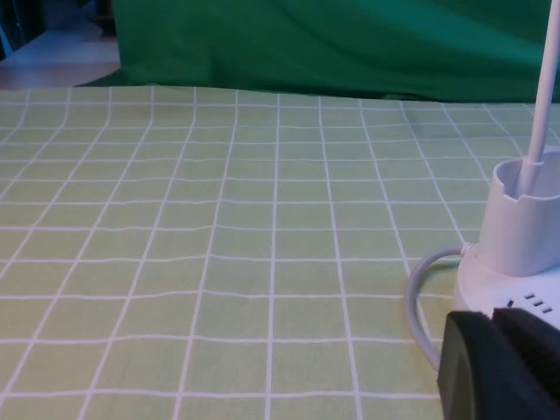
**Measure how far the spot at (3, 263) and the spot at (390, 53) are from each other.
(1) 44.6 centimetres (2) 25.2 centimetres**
(1) 44.6 centimetres

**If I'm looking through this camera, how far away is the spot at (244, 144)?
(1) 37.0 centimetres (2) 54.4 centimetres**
(2) 54.4 centimetres

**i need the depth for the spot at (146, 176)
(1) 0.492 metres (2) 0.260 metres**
(1) 0.492 metres

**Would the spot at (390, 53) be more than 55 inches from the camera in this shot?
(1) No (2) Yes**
(1) No

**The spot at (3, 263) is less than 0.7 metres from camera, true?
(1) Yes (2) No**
(1) Yes

